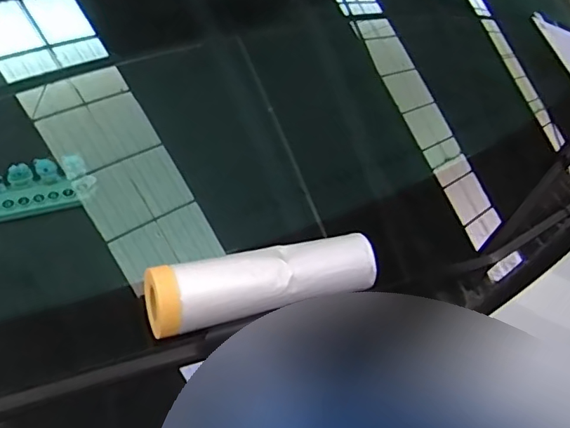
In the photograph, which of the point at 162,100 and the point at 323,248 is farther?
the point at 162,100

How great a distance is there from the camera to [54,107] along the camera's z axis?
2.603m

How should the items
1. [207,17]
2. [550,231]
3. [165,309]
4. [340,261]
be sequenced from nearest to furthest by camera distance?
1. [165,309]
2. [340,261]
3. [550,231]
4. [207,17]

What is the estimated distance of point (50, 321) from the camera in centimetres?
39.2

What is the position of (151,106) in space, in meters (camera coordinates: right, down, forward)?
(-0.724, -0.585, 2.720)

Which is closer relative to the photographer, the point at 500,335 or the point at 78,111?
the point at 500,335

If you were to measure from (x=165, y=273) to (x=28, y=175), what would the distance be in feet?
0.674

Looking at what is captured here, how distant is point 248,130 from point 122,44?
787 millimetres

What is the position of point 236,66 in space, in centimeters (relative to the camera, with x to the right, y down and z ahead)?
(-25.9, -79.2, 268.8)

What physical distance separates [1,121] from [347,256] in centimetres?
241.5

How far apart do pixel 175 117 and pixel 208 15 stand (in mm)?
559

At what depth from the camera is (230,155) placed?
2708 millimetres

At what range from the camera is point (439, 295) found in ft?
1.689

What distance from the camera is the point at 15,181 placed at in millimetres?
481

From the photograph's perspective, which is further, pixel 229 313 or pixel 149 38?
pixel 149 38

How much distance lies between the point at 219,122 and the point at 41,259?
237.5 centimetres

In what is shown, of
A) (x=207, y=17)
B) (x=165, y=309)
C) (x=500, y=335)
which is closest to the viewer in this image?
(x=165, y=309)

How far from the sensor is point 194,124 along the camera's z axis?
2718mm

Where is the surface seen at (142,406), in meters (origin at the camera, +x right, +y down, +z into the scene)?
(-0.109, 0.147, 0.377)

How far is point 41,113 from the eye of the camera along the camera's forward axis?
101.36 inches

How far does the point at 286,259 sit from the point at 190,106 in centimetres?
242.7

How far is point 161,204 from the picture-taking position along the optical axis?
2788 millimetres

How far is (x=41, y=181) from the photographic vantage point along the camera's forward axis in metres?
0.491
